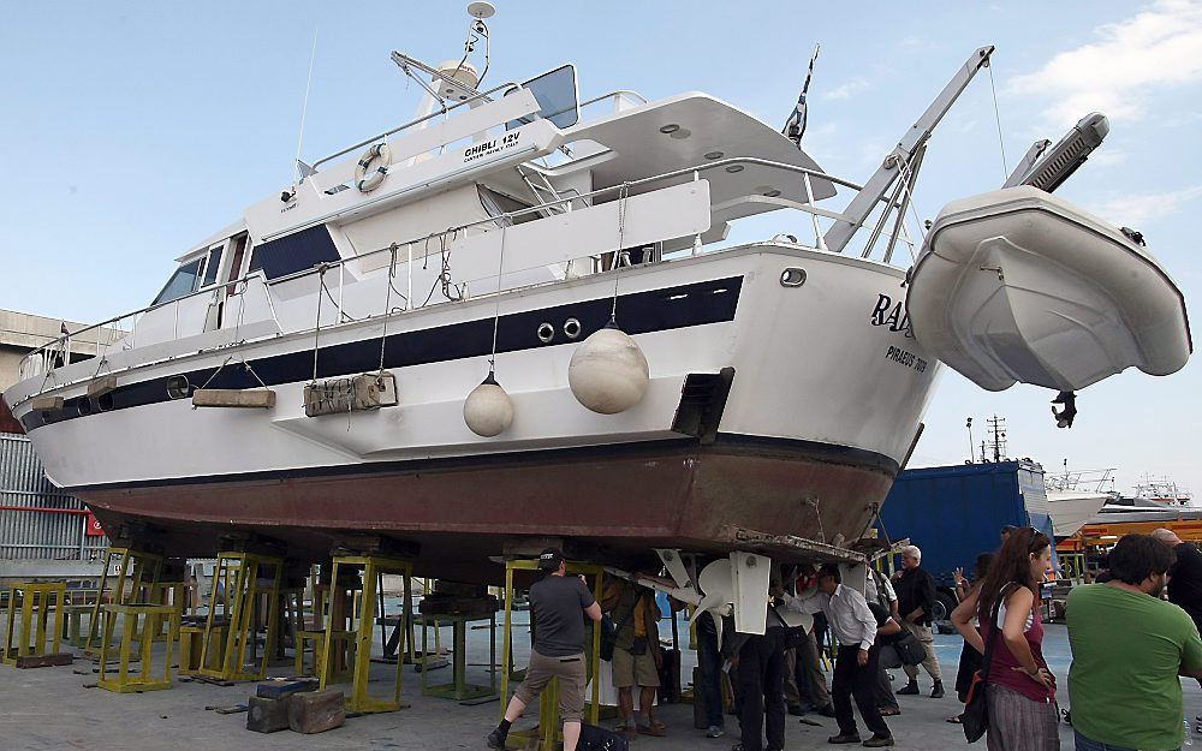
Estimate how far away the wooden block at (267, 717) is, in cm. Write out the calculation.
Edge pixels: (246, 714), (289, 714)
Actual size ≈ 30.0 cm
Size in pixels = 289 - 246 = 43 px
Focal length ≈ 900 px
Distance = focal length * actual size / size in pixels = 900 * 30.0 / 43 = 627.9 cm
